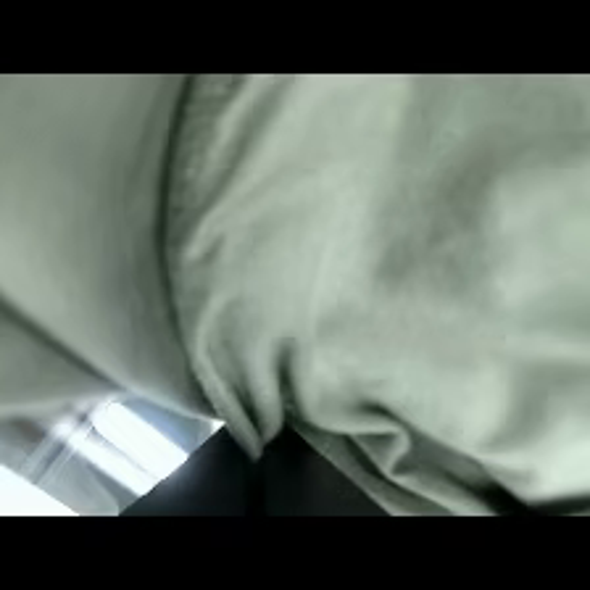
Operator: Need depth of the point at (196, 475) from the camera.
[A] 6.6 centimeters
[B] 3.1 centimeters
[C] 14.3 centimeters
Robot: [C] 14.3 centimeters
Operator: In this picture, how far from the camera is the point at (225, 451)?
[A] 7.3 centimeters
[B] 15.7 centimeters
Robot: [B] 15.7 centimeters
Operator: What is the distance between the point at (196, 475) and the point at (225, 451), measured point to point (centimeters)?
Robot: 1.6 centimeters
